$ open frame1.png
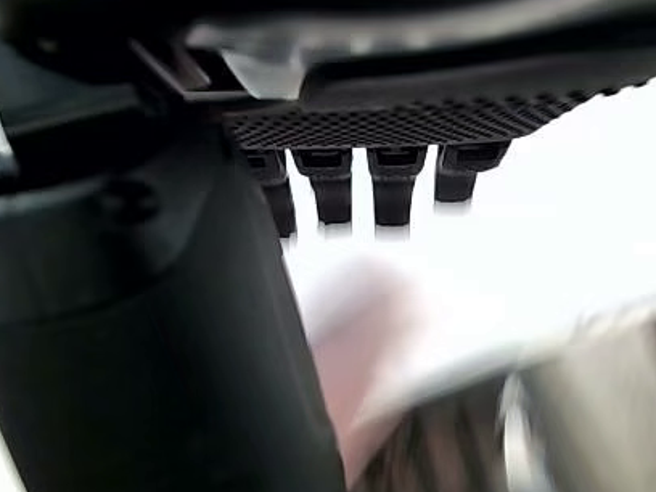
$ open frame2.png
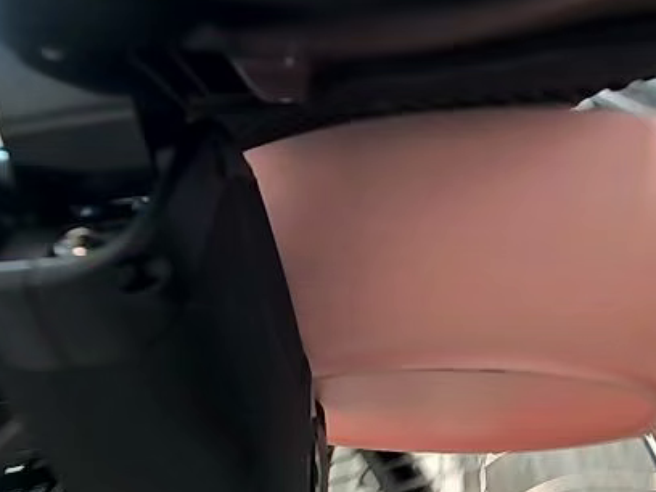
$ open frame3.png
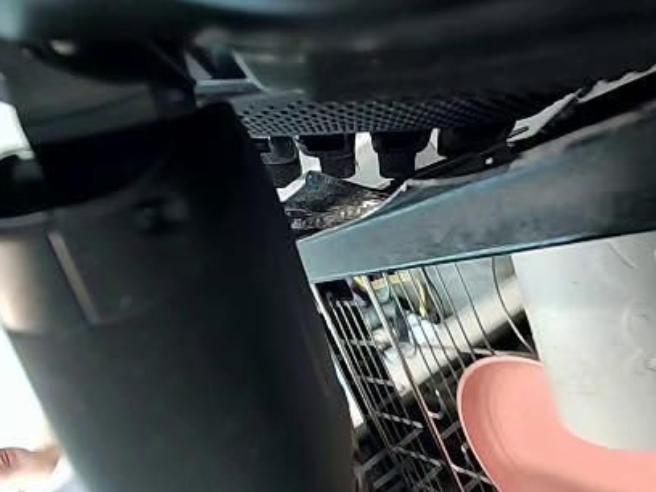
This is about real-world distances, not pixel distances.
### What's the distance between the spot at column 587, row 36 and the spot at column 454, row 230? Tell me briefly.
Roughly 3.0 inches.

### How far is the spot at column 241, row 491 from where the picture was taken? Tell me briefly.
Close to 2.3 inches.

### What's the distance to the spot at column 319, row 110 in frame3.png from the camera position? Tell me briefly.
Somewhere near 3.0 inches.

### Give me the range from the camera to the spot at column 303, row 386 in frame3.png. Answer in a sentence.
The spot at column 303, row 386 in frame3.png sits about 2.5 inches away.

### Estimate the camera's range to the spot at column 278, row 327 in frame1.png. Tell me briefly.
Maybe 2.5 inches.

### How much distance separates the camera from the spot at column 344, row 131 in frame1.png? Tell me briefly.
It's 3.3 inches away.

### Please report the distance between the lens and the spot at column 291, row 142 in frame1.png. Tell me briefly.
It's about 3.4 inches away.

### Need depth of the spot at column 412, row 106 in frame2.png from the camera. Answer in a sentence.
The spot at column 412, row 106 in frame2.png sits about 3.1 inches away.

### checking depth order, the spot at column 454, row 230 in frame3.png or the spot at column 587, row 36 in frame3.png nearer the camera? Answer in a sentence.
The spot at column 587, row 36 in frame3.png is nearer the lens.

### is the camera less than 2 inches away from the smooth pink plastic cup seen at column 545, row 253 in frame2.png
No.

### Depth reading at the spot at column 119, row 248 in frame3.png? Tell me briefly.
That's 2.0 inches.

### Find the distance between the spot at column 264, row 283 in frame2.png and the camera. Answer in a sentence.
The spot at column 264, row 283 in frame2.png sits about 2.5 inches away.

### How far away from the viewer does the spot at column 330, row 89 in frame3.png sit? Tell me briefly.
2.4 inches.

